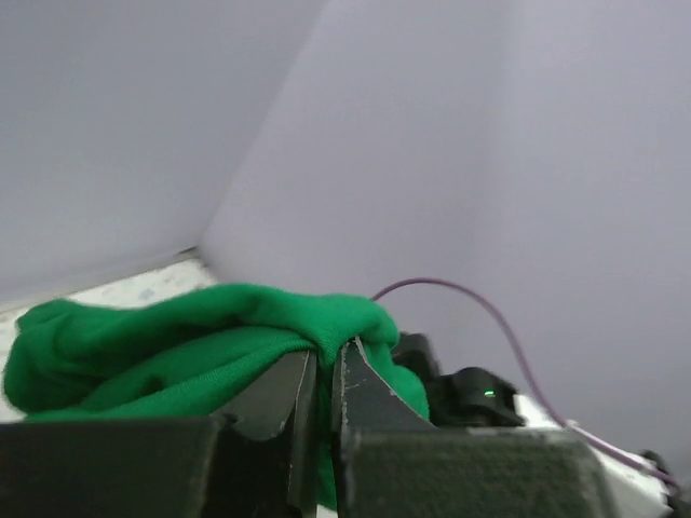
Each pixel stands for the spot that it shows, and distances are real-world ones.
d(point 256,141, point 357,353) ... 0.868 m
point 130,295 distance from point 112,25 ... 0.489 m
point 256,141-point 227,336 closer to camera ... Point 227,336
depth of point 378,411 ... 0.076 m
